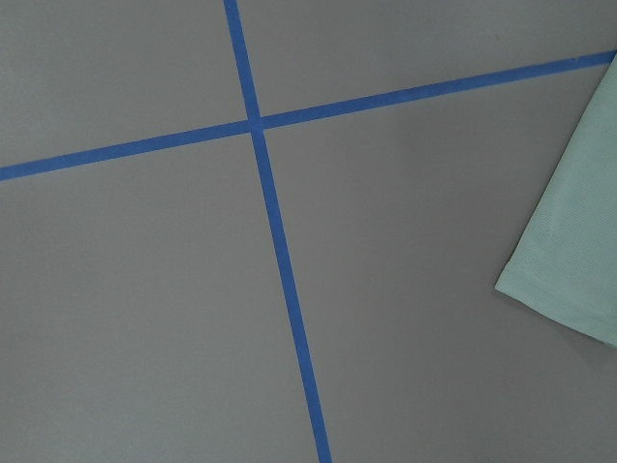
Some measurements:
The photo places the spot at (27, 169) at a depth of 34.2 centimeters.
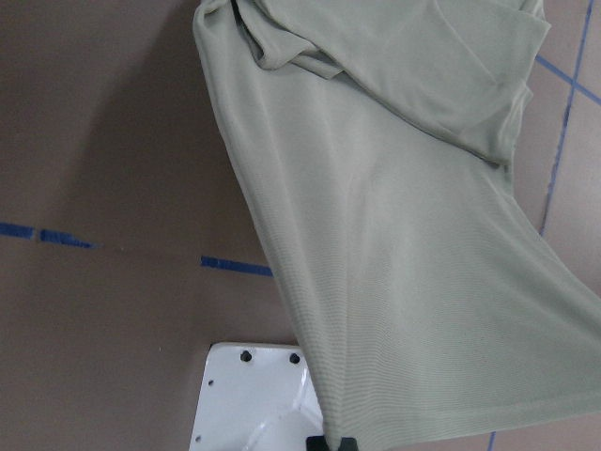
The photo places the spot at (330, 87) at a depth of 41.0 centimeters.
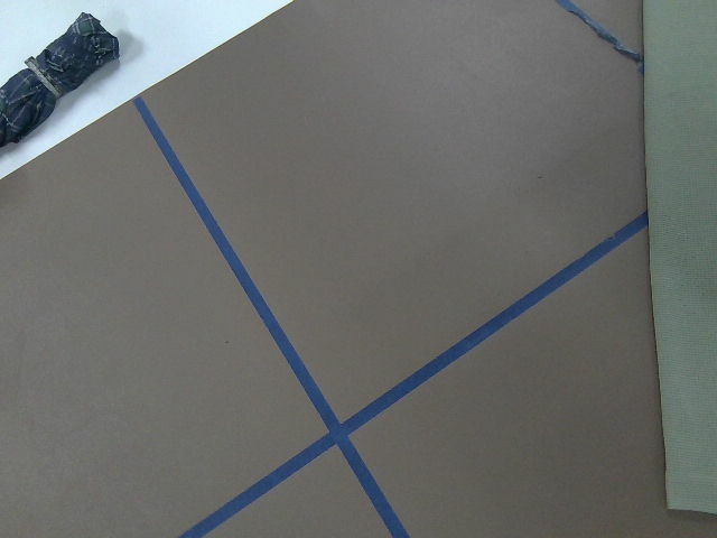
The photo places the spot at (43, 492) at a depth of 40.7 centimeters.
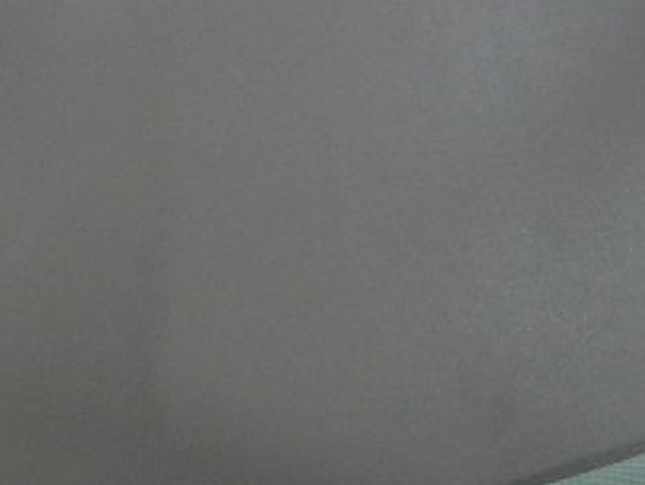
The photo places the spot at (438, 367) at a depth of 27.5 centimeters.
